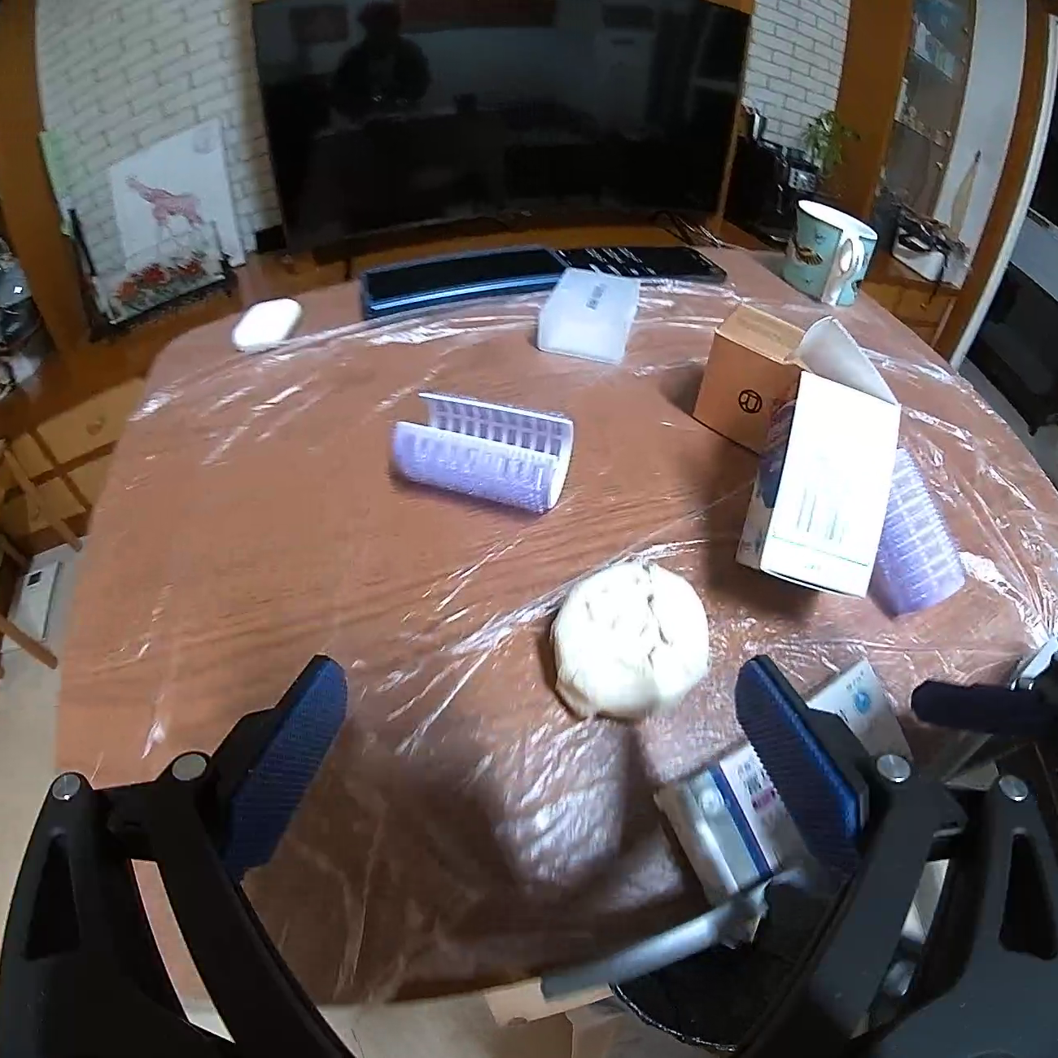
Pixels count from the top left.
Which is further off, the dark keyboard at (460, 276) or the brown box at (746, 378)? The dark keyboard.
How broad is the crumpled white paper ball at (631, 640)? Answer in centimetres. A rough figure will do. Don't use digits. Five centimetres.
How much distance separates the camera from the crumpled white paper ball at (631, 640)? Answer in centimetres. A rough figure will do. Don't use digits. Sixteen centimetres.
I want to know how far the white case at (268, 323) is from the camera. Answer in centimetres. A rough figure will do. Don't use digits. Thirty centimetres.
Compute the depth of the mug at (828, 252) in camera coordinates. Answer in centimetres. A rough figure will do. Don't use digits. Thirty-four centimetres.
